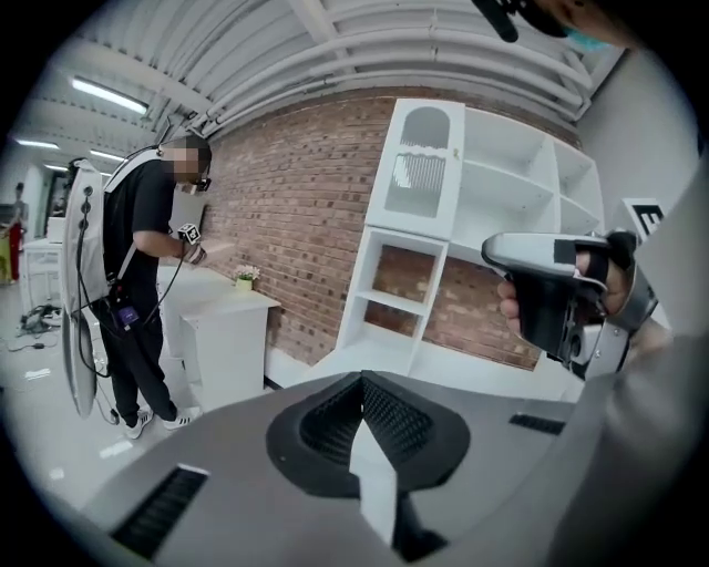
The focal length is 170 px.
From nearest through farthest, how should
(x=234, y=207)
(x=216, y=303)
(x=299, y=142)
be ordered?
(x=216, y=303) → (x=299, y=142) → (x=234, y=207)

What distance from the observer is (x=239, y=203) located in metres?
1.234

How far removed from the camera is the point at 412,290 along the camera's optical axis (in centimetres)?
81.2

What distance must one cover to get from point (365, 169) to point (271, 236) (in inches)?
30.46

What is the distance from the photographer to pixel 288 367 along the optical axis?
1110 mm

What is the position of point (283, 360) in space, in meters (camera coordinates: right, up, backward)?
(-0.547, -0.565, -1.121)

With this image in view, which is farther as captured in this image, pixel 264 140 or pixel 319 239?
pixel 264 140

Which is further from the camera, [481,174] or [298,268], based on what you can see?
[298,268]

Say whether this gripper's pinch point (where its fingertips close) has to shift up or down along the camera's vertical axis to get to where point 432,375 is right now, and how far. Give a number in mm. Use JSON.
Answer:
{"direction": "down", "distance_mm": 321}

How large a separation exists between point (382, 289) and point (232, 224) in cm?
146.5

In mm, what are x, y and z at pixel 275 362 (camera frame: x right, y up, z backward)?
(-628, -604, -1147)

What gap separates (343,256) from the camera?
0.932m

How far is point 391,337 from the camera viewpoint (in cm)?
77.1

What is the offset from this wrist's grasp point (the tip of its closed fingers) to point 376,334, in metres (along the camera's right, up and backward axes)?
(0.087, -0.194, -0.686)

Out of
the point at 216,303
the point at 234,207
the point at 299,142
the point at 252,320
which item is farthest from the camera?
the point at 234,207

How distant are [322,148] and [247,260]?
101.9cm

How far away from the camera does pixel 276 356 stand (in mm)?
1139

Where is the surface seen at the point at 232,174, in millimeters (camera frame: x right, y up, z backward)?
(-1276, 1134, -1289)

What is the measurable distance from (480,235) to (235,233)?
5.767 feet

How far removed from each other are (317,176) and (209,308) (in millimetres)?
1002

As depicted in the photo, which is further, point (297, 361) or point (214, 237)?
point (214, 237)

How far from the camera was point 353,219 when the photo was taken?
90.1 centimetres

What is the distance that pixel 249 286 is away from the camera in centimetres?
112.0

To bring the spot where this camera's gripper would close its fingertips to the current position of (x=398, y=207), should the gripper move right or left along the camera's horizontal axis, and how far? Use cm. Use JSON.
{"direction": "right", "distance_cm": 13.2}

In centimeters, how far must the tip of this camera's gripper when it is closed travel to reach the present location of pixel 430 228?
49.8

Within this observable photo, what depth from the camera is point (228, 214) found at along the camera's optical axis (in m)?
1.296

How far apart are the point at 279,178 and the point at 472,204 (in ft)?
4.170
